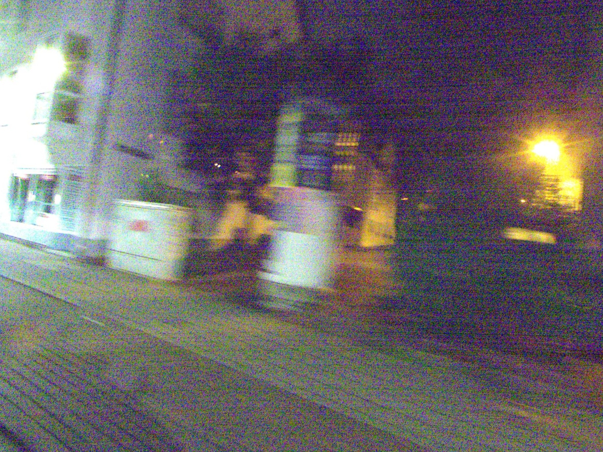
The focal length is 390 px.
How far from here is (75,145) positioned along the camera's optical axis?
35.5ft

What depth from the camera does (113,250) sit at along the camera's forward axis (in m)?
9.52

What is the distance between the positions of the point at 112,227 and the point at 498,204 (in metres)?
9.19

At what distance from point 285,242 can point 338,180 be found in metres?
1.61

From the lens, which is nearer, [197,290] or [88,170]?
[197,290]

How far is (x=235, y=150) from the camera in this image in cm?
1193

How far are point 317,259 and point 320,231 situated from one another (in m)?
0.52

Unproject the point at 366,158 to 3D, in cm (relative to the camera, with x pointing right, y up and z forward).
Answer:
(467, 462, 2759)

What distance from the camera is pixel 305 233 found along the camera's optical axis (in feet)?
24.6

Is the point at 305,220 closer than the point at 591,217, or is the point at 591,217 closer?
the point at 305,220

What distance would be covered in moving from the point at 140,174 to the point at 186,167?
4.12 feet

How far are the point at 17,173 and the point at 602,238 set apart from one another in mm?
16181

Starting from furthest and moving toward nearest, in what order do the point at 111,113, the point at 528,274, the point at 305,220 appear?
the point at 111,113 → the point at 305,220 → the point at 528,274

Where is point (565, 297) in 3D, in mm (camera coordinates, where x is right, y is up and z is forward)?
(3015, -785, 4321)

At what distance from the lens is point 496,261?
476 cm

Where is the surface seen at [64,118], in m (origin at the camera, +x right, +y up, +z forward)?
(-7.23, 3.17, 12.17)

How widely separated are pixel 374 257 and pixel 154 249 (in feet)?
43.4

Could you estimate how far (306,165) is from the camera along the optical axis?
7.57 metres

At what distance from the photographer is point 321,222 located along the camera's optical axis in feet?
24.9

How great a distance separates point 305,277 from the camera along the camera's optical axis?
7469mm

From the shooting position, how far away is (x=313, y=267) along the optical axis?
753cm

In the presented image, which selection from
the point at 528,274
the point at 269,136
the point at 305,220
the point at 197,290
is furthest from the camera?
the point at 269,136

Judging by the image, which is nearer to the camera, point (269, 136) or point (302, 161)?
point (302, 161)
